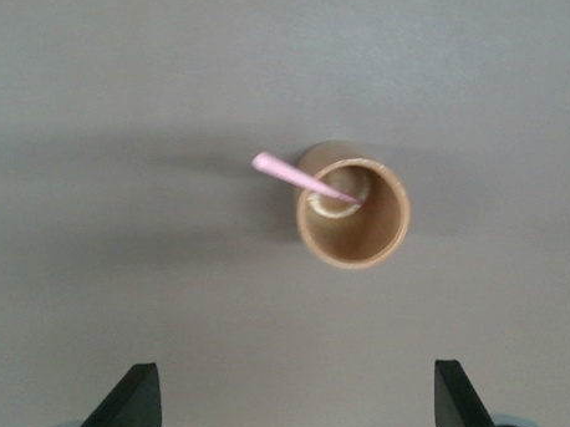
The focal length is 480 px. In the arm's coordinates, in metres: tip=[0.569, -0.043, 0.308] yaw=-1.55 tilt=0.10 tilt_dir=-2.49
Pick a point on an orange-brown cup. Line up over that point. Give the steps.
Orange-brown cup: pixel (352, 237)
Going straight down, the gripper lands at: (296, 218)
Error right in the picture ≈ 0.049 m
Error up in the picture ≈ -0.028 m
Picture right, in the arm's axes = (cos(yaw), sin(yaw)) = (cos(-1.55), sin(-1.55)) = (0.021, -1.000)
Picture up, in the arm's axes = (-sin(yaw), cos(yaw)) = (1.000, 0.021)
Move = error right × picture right + error up × picture up = 0.049 × (0.021, -1.000) + (-0.028) × (1.000, 0.021) = (-0.027, -0.050) m
Target = tip + move = (0.569, -0.043) + (-0.027, -0.050) = (0.542, -0.093) m
Distance to move = √((-0.027)² + (-0.050)²) = 0.057 m
Lined up before the move (within 0.02 m)? 0.057 ≥ 0.02, so no
